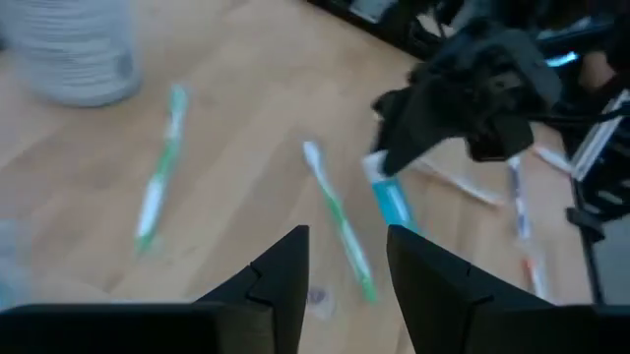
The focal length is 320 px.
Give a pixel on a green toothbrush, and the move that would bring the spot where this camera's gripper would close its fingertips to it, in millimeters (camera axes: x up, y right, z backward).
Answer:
(339, 221), offset (-23, 12, -217)

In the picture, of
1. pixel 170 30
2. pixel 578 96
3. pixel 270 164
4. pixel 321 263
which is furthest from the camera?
pixel 578 96

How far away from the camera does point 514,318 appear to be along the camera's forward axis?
0.05m

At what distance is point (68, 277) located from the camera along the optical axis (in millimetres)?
238

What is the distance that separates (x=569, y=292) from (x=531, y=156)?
0.21 metres

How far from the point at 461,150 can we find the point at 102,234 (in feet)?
1.43

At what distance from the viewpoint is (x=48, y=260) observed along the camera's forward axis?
241mm

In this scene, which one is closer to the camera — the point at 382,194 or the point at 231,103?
the point at 382,194

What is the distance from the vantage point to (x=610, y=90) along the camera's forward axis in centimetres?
50.3

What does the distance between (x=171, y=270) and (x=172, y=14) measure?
35.7 cm

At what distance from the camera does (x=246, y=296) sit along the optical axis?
0.06 m

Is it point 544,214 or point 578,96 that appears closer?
point 544,214

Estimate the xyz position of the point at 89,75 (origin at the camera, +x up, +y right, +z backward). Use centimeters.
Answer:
(9.7, -21.1, -29.2)

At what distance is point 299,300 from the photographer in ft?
0.28

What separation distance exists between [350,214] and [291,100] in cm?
17.0

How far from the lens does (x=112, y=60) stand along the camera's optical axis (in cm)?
29.7

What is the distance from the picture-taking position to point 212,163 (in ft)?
1.07

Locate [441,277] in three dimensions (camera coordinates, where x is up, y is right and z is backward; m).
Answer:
(-0.021, 0.027, -0.068)
